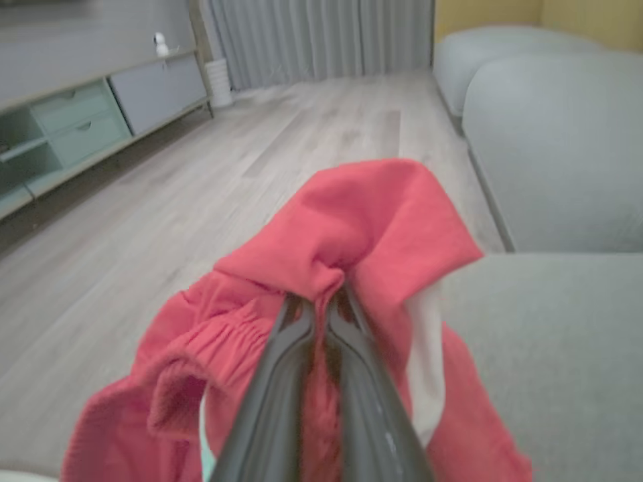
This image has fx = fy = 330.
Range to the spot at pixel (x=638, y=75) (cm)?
Approx. 76.6 centimeters
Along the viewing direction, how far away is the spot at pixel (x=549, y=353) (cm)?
Approx. 21.5 centimeters
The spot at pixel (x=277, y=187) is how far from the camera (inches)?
Approx. 54.8 inches
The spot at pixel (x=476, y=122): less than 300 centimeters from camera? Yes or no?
Yes
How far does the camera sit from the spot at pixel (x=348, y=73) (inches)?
Approx. 128.7 inches
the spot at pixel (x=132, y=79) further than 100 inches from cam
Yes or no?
No
